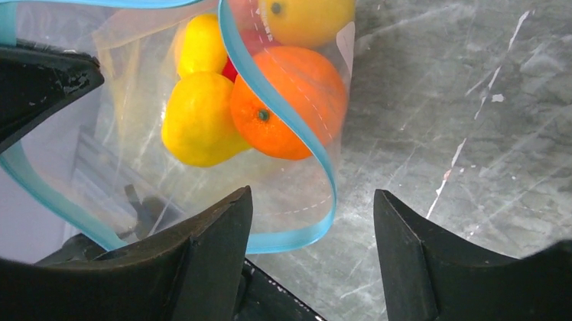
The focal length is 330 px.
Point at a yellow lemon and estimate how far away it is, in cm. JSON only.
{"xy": [204, 141], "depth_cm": 22.8}
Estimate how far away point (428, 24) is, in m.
0.268
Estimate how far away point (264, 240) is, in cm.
18.1
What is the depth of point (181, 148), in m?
0.233
